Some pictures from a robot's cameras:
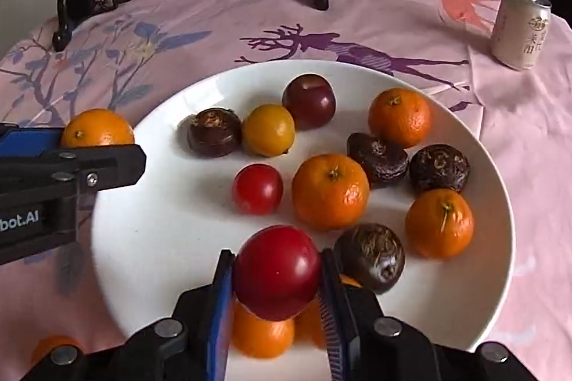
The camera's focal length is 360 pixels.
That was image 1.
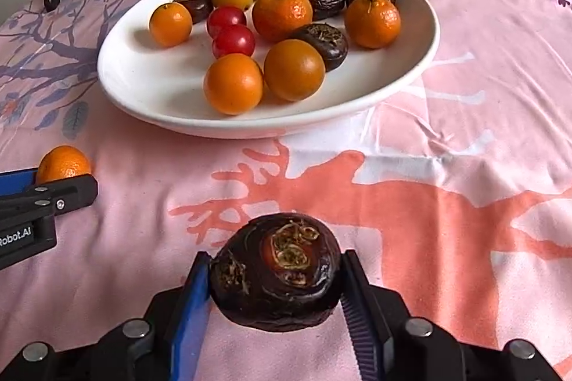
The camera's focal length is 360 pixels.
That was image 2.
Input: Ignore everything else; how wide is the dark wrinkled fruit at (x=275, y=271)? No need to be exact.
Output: 4 cm.
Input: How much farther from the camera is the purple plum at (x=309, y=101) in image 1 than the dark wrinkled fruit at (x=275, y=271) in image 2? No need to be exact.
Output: 14 cm.
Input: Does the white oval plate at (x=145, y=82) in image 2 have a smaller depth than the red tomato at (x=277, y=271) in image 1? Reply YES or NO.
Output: NO.
